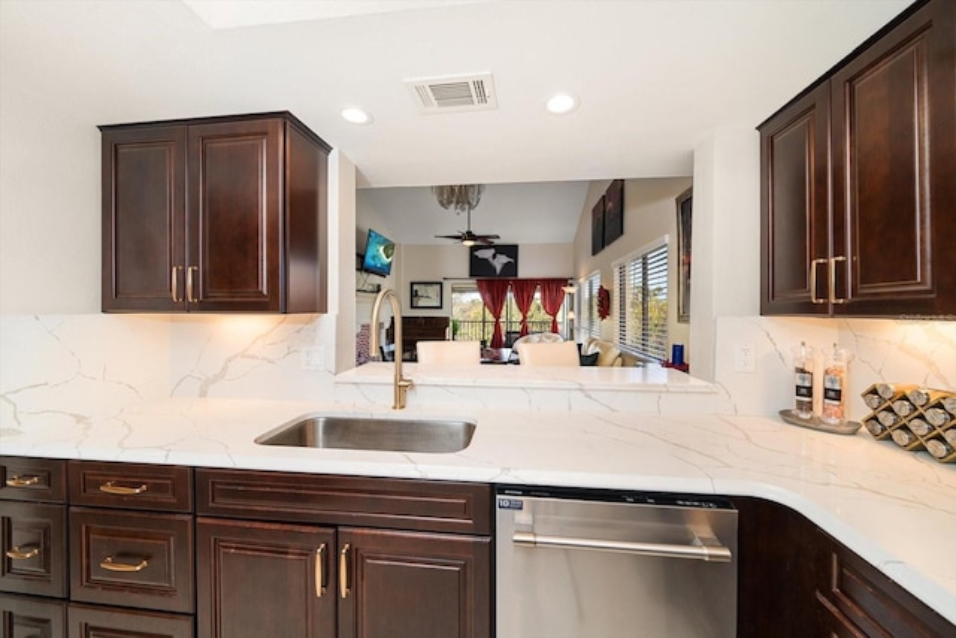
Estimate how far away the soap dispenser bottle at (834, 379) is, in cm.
139.7
